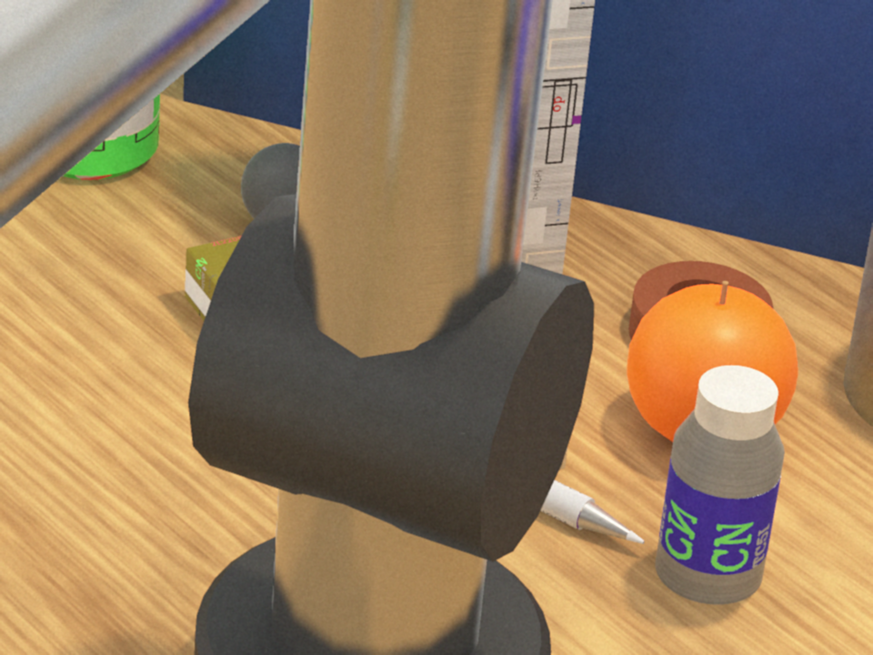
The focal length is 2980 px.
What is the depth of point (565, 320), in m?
0.994
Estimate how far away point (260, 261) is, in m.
0.988
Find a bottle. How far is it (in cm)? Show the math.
Pixel: (722, 489)
Endpoints: (703, 602), (742, 367)
Apparent span = sqrt((742 - 703)**2 + (602 - 367)**2) = 238 px
True span ~ 9.5 cm
Depth = focal length * true span / apparent span = 2980 * 9.5 / 238 = 118.9 cm
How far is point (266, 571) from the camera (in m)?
1.100
